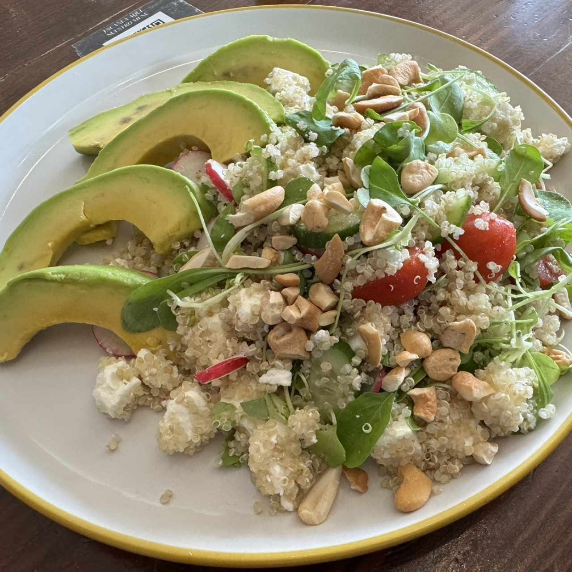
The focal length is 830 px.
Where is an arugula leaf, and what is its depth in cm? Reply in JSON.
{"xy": [361, 419], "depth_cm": 28.4}
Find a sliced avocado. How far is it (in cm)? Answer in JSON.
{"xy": [149, 102], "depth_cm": 37.9}
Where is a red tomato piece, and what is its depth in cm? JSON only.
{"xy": [396, 283], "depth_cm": 28.8}
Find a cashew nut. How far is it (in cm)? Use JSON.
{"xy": [258, 206], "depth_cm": 29.9}
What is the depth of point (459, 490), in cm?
27.9
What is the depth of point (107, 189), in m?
0.33
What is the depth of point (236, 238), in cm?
30.5
